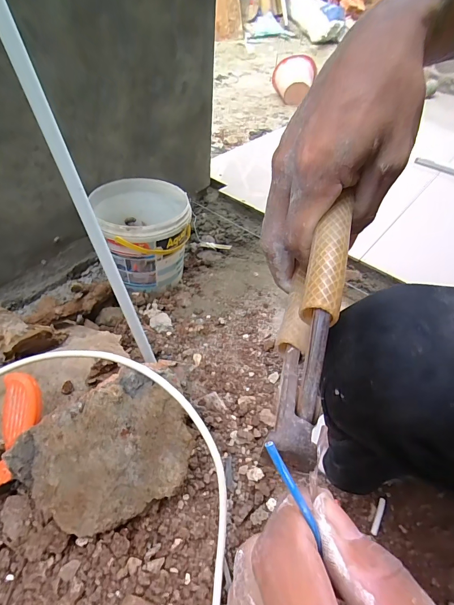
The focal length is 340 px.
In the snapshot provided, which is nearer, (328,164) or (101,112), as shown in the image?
(328,164)

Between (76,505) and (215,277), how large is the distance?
547 mm

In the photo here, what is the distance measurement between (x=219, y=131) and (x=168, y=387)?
1825 mm

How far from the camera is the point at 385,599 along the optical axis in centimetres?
10.1

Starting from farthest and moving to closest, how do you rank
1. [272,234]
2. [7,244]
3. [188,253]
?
[188,253], [7,244], [272,234]

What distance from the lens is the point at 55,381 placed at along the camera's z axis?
0.495 meters

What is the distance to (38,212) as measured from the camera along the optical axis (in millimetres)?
678

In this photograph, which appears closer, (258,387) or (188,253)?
(258,387)

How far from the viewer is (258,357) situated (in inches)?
24.70

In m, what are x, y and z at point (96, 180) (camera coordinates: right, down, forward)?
(-0.272, -0.256, 0.703)

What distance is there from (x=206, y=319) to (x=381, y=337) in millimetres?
516

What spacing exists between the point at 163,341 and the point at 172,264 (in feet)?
0.589

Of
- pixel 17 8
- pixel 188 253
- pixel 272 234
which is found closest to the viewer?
pixel 272 234

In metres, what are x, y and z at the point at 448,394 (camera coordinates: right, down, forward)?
(0.121, 0.051, 0.184)

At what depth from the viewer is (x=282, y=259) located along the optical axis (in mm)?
215

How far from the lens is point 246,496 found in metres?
0.476

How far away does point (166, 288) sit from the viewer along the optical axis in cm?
76.4

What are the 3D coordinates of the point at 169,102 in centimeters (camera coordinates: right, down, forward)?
(-13.5, -47.2, 79.3)

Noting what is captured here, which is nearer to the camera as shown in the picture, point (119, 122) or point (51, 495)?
point (51, 495)

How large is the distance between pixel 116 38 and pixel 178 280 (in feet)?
1.592

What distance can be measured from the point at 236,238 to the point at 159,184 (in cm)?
25.5

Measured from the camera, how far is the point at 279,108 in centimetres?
203.9

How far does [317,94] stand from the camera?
0.592 ft
